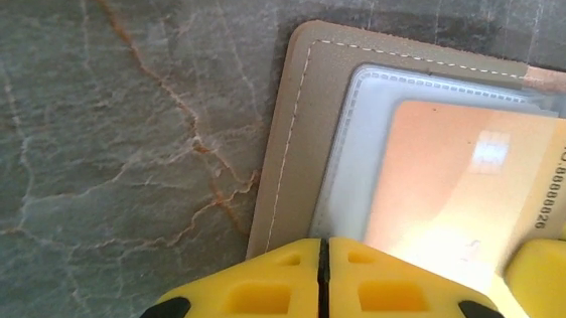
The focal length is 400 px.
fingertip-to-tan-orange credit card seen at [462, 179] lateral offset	right: 3.3 cm
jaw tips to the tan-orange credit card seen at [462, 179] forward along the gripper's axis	0.8 cm
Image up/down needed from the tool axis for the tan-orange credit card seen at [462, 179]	up
